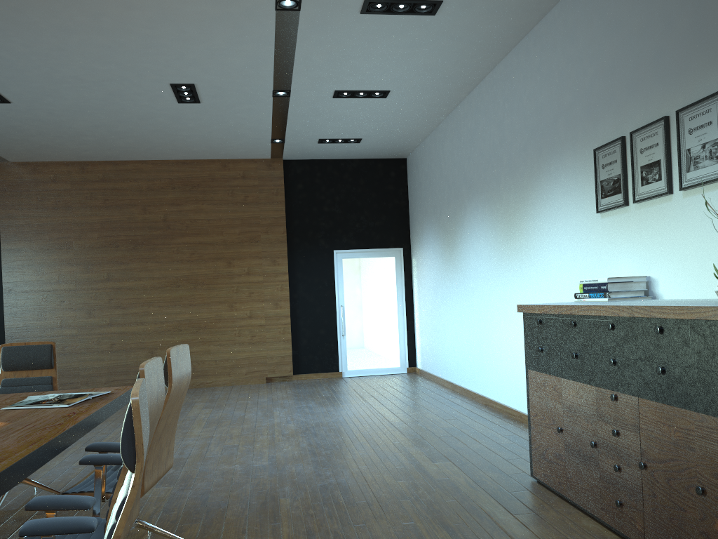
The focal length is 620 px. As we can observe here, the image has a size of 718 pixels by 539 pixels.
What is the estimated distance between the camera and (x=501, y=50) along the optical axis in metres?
6.16

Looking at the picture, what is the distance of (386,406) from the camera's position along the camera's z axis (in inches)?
299

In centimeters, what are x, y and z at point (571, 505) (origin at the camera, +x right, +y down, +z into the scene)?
(130, 127, 381)

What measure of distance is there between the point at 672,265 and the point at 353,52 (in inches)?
144

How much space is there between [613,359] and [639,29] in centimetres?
232

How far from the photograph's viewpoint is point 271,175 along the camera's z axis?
33.8 feet

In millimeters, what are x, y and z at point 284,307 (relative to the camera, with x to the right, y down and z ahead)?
(-1240, 146, 10316)

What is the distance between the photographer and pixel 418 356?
34.8 feet

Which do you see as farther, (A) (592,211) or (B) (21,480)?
(A) (592,211)

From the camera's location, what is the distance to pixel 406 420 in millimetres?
6646

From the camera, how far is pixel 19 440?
104 inches

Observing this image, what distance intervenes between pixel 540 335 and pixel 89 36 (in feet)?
14.9

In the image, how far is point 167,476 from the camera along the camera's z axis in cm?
489

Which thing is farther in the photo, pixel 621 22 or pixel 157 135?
pixel 157 135

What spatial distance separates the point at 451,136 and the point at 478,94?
1083mm

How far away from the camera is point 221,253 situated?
33.4 ft

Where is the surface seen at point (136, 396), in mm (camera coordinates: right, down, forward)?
(-562, 249, 1567)

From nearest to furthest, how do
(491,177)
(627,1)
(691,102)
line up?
1. (691,102)
2. (627,1)
3. (491,177)

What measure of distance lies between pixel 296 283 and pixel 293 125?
2.90 m

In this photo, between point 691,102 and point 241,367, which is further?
point 241,367

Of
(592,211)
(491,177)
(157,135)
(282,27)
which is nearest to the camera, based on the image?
(592,211)

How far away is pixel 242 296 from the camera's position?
33.5ft

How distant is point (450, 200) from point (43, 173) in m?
6.39
